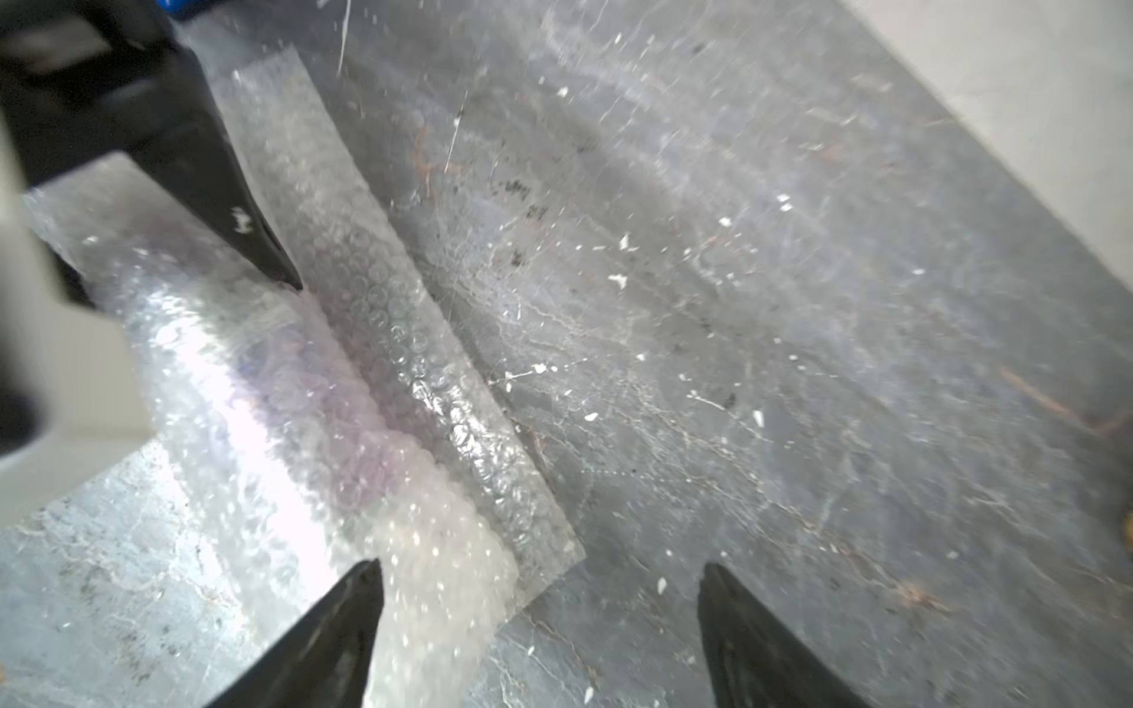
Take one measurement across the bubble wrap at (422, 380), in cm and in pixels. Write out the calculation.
Real size ≈ 31.8 cm
Opposite edges: (242, 70), (543, 588)
Size in pixels = √((543 − 242)² + (588 − 70)²) = 599 px
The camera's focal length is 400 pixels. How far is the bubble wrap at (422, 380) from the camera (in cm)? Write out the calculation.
Distance = focal length × real size ÷ size in pixels = 400 × 31.8 ÷ 599 = 21.2 cm
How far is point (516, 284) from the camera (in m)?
0.23
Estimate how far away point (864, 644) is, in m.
0.21
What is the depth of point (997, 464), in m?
0.26
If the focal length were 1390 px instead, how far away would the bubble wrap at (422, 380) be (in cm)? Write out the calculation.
Distance = focal length × real size ÷ size in pixels = 1390 × 31.8 ÷ 599 = 73.8 cm
